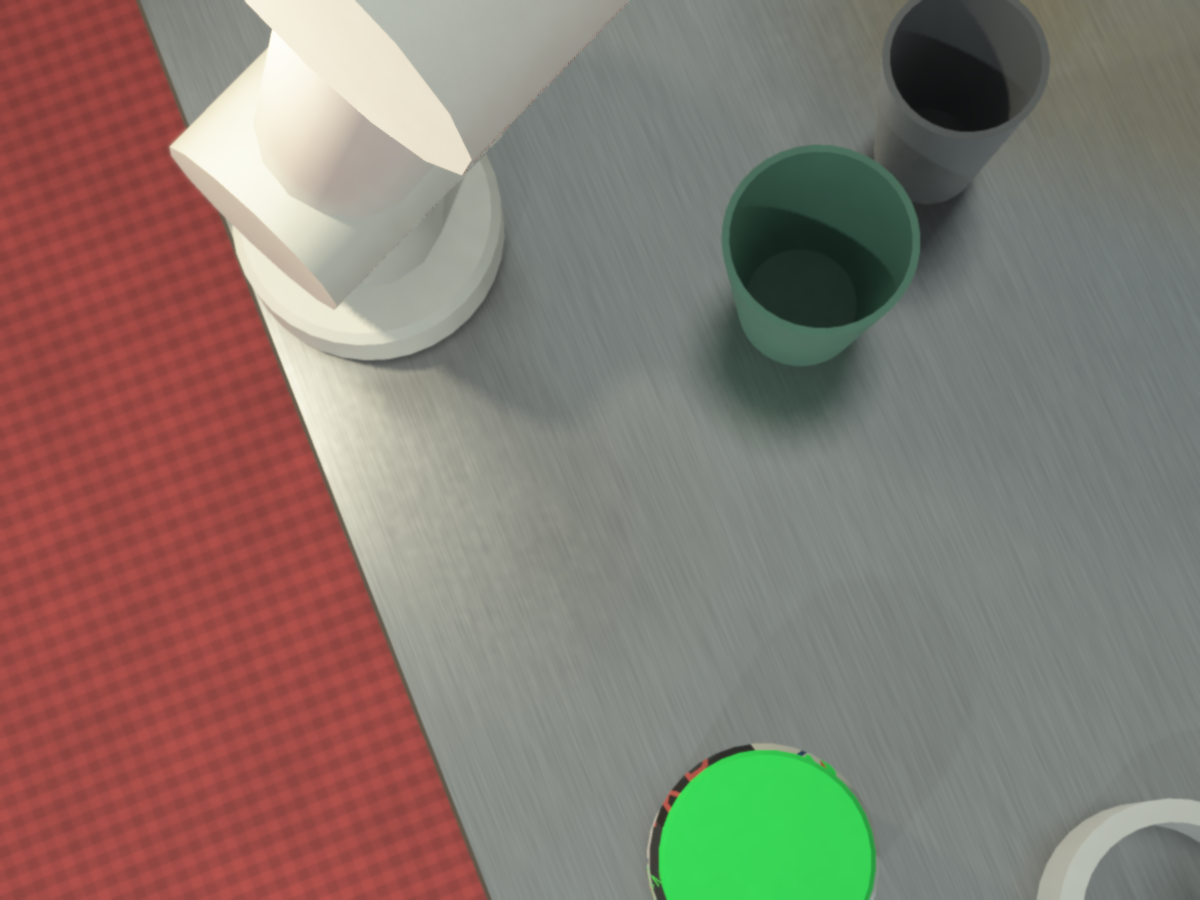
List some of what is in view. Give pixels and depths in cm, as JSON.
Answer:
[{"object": "cup", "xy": [955, 90], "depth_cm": 93.6}]

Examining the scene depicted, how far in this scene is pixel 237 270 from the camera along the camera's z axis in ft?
5.557

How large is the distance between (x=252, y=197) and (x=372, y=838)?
0.909 metres

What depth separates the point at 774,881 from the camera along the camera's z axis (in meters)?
0.782

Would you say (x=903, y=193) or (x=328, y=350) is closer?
(x=903, y=193)

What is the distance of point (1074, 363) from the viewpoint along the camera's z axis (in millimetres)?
939

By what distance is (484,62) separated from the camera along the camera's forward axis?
0.420 metres

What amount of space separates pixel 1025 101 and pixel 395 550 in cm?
32.2

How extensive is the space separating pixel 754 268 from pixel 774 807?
259mm

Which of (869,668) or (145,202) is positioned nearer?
(869,668)

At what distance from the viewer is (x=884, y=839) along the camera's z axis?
90.0 centimetres

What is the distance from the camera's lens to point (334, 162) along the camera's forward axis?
67.3cm

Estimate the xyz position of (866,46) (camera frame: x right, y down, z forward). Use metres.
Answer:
(0.120, -0.181, 0.968)

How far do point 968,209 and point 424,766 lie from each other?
0.804m

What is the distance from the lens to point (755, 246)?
3.014 ft

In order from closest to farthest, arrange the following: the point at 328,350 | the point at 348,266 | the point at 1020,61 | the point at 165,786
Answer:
1. the point at 348,266
2. the point at 1020,61
3. the point at 328,350
4. the point at 165,786

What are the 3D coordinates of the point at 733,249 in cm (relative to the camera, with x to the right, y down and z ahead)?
(5.4, -8.1, 87.1)

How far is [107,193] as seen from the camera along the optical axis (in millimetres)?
1707
